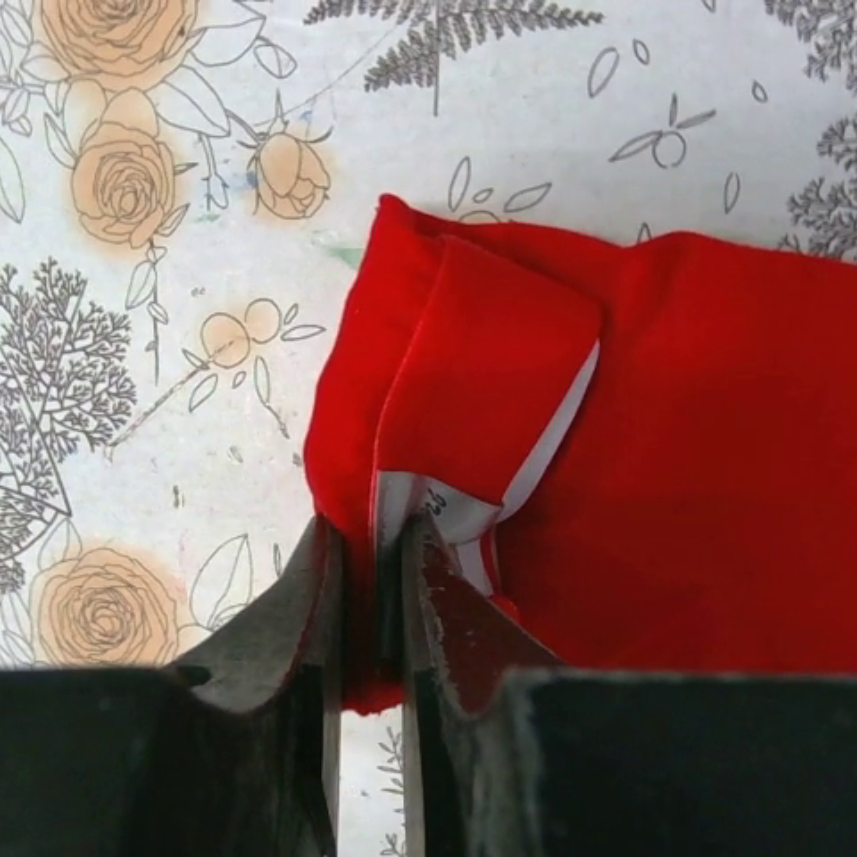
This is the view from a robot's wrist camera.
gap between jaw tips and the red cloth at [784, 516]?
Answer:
0.078 m from the fingertips.
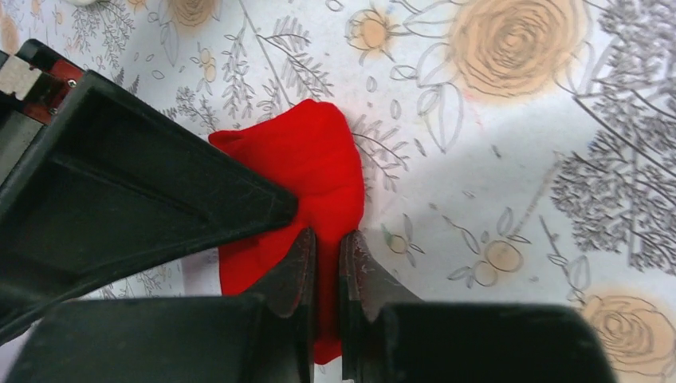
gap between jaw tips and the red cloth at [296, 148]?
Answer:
0.042 m from the fingertips.
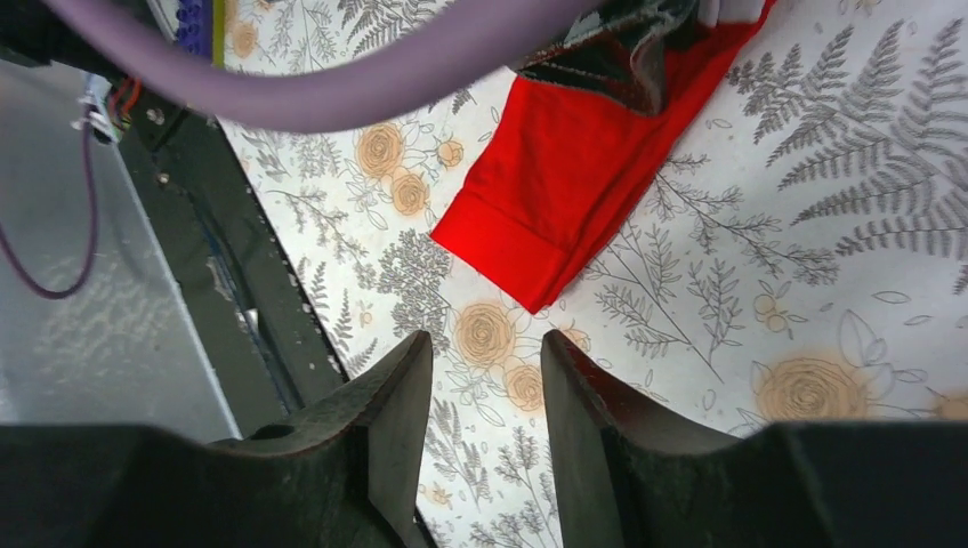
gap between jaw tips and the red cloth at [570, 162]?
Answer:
0.155 m from the fingertips.
